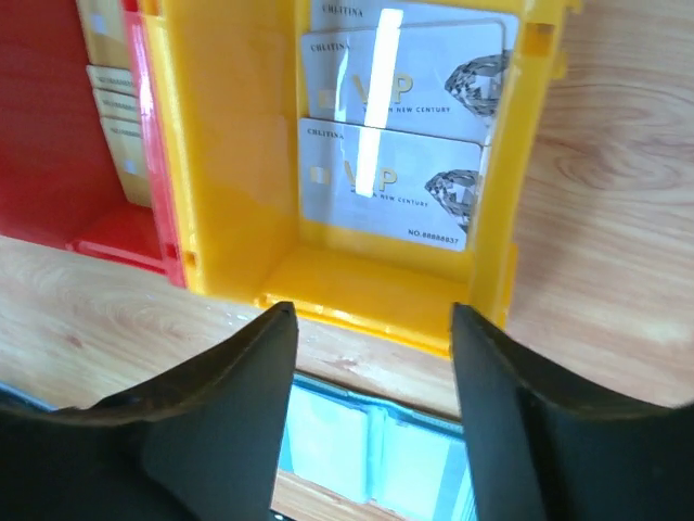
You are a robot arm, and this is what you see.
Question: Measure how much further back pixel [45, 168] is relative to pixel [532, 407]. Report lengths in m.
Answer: 0.173 metres, approximately.

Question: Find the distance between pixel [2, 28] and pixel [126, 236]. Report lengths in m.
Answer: That's roughly 0.107 metres.

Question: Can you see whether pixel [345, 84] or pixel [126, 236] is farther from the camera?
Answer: Pixel [126, 236] is more distant.

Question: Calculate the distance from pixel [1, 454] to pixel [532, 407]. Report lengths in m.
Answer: Looks like 0.065 metres.

